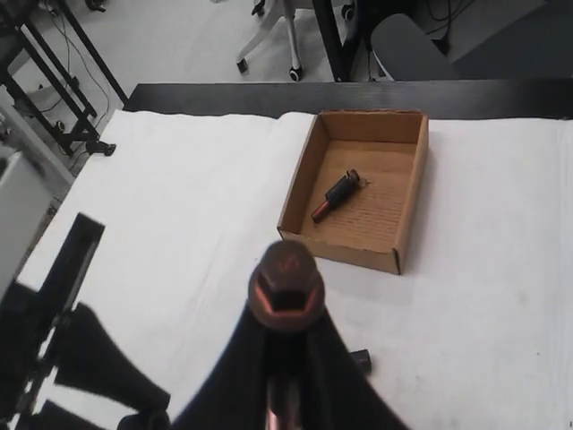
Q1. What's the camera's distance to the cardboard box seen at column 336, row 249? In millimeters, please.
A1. 483 mm

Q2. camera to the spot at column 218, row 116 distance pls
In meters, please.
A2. 0.746 m

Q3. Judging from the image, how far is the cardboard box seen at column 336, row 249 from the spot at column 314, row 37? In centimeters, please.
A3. 170.5 cm

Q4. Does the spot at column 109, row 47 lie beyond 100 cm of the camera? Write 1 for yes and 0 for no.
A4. 1

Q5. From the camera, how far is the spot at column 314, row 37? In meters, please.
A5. 2.007 m

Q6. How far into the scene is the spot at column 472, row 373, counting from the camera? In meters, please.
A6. 0.387 m

